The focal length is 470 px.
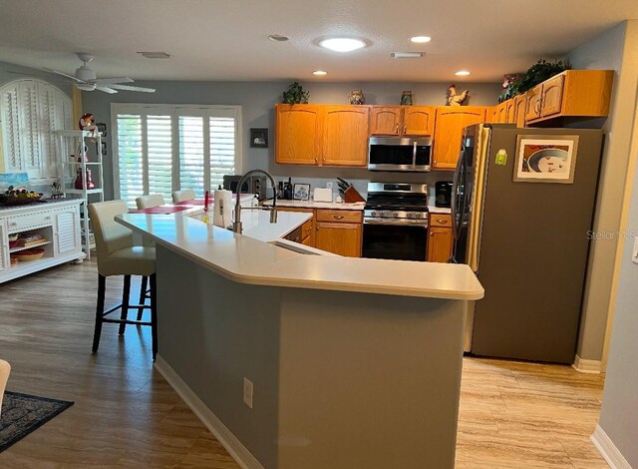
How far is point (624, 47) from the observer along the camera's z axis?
3090 millimetres

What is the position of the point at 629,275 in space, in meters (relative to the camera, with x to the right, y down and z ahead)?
(1.51, 0.20, 2.28)

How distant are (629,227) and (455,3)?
1670 mm

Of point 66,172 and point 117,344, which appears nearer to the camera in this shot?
point 117,344

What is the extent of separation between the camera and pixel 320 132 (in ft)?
19.2

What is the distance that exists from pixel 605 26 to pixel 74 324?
466 cm

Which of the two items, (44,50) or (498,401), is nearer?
(498,401)

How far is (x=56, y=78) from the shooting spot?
630 cm

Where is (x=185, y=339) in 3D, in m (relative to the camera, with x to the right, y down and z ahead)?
(-0.77, 0.61, 2.71)

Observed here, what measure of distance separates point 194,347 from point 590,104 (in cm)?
306

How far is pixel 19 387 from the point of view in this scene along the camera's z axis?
2.85 metres

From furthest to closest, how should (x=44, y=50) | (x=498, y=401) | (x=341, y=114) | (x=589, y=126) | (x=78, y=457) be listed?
(x=341, y=114) > (x=44, y=50) > (x=589, y=126) > (x=498, y=401) > (x=78, y=457)

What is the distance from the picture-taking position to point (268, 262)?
1.89 meters

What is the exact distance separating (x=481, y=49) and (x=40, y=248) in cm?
521

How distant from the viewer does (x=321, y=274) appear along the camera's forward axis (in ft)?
5.66

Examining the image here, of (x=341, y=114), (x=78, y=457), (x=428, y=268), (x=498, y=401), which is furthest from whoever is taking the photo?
(x=341, y=114)

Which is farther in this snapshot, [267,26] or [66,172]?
[66,172]

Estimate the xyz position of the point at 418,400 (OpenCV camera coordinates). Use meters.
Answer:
(0.38, 0.63, 1.77)

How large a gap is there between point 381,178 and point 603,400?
4.12 m

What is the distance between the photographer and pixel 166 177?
263 inches

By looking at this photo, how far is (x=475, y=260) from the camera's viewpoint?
11.2 ft

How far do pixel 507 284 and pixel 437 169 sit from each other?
2608 millimetres

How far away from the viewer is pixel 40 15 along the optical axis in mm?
3449
